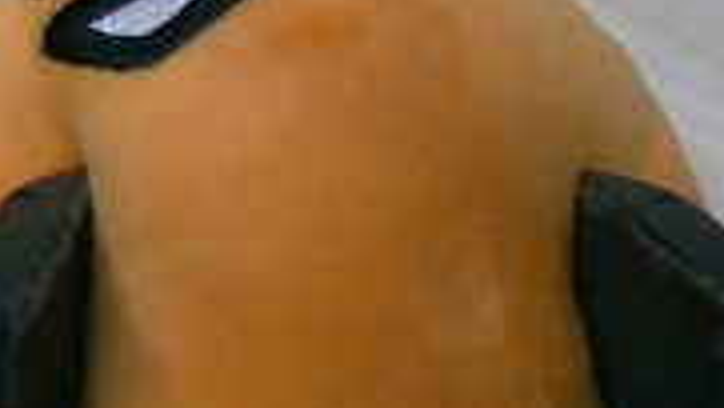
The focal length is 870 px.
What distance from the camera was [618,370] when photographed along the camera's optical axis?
90 millimetres

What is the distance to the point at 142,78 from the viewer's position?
0.304 ft

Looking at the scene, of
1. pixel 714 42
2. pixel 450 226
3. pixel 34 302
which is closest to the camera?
pixel 34 302

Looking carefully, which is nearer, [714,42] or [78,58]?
[78,58]

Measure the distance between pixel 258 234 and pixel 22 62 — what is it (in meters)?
0.043

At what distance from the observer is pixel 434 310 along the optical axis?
0.087 meters

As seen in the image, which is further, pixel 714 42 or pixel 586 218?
pixel 714 42

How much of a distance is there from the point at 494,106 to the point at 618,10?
0.111m

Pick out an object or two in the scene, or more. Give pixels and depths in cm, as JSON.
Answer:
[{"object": "orange plush toy", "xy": [318, 298], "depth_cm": 8.4}]

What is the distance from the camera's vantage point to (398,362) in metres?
0.085

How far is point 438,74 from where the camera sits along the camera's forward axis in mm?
94

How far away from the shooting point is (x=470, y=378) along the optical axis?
0.286 ft

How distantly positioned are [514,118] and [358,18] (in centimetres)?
2.1

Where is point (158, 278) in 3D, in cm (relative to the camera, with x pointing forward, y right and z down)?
(8.5, -2.0, 0.7)

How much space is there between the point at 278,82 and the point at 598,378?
0.045 metres

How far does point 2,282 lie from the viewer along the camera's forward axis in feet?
0.229

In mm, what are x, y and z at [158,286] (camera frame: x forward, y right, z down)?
(84, -20, 8)

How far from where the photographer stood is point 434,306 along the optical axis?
8.7 cm
